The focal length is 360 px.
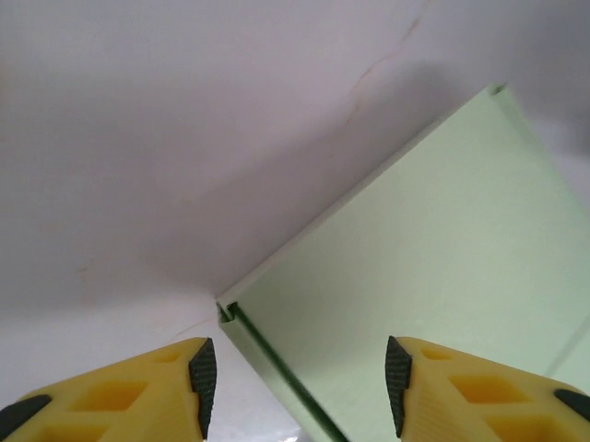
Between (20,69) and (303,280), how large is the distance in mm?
137

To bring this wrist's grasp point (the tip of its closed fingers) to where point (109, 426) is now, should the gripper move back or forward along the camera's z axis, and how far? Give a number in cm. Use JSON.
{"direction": "back", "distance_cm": 3.7}

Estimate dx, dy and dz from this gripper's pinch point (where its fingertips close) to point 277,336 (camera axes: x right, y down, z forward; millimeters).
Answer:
(-8, 5, 31)

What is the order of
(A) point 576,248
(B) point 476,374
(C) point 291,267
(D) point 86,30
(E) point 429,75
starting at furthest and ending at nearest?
(E) point 429,75 > (A) point 576,248 > (D) point 86,30 > (C) point 291,267 > (B) point 476,374

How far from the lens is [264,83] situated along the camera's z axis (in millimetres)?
170

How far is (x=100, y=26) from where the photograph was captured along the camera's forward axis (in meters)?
0.150

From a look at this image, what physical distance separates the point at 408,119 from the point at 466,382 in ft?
0.497

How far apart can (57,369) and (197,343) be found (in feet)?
0.290

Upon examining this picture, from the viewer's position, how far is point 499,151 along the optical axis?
16.0cm

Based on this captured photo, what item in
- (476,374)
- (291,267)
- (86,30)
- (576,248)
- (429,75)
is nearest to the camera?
(476,374)

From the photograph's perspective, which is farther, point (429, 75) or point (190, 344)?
point (429, 75)

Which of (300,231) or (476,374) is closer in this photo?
(476,374)

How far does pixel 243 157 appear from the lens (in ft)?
0.538

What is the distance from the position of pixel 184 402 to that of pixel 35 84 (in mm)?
139

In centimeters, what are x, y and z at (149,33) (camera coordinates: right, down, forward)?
(-6.3, -8.1, 15.6)

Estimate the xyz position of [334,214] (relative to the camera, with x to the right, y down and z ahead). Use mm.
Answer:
(14, -2, 135)

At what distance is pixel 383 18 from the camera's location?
0.633 feet

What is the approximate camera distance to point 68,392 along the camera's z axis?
6.4 cm

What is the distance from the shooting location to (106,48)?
150mm

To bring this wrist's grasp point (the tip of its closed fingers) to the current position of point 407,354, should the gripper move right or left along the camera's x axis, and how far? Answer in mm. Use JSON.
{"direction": "right", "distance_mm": 23}

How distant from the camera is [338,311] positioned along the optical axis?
13.3 cm

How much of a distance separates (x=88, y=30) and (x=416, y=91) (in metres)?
0.158

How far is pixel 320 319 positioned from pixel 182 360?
0.207 ft

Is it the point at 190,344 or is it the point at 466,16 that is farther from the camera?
the point at 466,16

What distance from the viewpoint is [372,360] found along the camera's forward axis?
0.136m

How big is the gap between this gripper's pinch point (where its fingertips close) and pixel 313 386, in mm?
43

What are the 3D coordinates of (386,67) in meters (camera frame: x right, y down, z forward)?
(0.048, -0.081, 0.191)
